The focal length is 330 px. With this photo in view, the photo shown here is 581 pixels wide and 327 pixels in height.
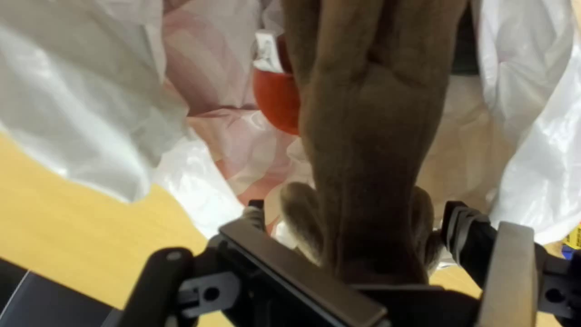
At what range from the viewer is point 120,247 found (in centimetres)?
51.4

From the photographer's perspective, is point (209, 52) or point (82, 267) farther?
point (82, 267)

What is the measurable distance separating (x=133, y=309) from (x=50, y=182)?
46.5 cm

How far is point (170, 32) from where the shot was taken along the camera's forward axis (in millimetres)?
294

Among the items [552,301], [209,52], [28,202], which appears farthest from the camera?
[28,202]

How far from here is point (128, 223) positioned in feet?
1.54

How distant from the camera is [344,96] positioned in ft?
0.42

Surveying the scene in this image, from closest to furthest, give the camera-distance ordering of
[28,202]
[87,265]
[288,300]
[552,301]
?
1. [288,300]
2. [552,301]
3. [28,202]
4. [87,265]

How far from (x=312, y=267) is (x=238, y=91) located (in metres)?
0.24

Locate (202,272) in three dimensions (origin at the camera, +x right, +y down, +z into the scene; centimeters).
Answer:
(-2.9, 3.5, 10.8)

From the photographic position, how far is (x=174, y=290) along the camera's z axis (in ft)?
0.30

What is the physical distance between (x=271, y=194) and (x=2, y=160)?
379mm

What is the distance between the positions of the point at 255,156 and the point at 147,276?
0.806ft

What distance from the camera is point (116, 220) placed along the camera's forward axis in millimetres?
472

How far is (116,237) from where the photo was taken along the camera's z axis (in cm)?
49.9

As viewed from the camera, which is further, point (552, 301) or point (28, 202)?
point (28, 202)

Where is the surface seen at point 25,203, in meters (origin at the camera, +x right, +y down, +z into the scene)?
(-0.394, 0.057, 0.493)

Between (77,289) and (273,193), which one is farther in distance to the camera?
(77,289)

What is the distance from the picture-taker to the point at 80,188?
1.458ft

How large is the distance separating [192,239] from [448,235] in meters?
0.38

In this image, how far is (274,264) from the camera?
94mm

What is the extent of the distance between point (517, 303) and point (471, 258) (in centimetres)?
6.1

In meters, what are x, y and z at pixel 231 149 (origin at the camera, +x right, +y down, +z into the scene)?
(-0.061, -0.016, 0.338)
